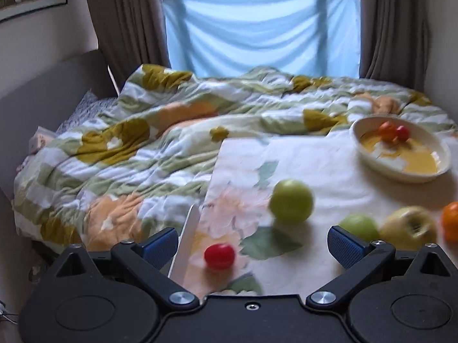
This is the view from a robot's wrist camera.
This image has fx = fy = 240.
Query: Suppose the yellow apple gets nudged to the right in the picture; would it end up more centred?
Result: no
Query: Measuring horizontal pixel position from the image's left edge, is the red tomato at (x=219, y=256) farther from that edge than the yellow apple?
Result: no
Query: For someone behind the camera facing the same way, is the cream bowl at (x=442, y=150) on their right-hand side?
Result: yes
